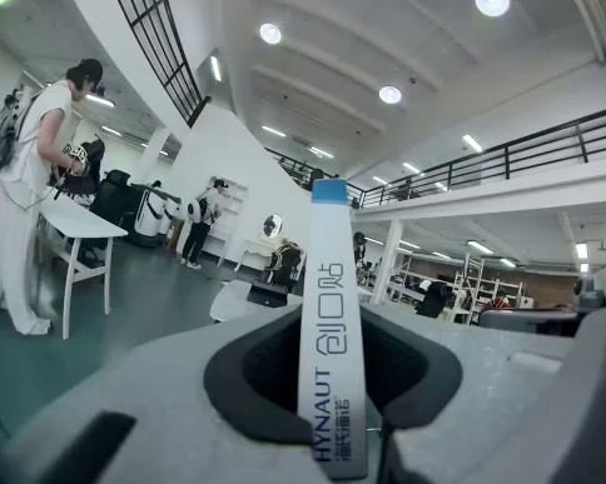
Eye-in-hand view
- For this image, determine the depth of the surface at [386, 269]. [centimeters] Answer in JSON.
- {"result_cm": 441.8}
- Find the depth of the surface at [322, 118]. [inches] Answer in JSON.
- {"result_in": 258.1}
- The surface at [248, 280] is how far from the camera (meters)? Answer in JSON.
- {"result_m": 3.922}
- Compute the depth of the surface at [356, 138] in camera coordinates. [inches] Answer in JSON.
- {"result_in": 279.9}
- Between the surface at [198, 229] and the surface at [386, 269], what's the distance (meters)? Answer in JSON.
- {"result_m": 4.193}
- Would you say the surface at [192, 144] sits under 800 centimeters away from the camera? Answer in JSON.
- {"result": true}
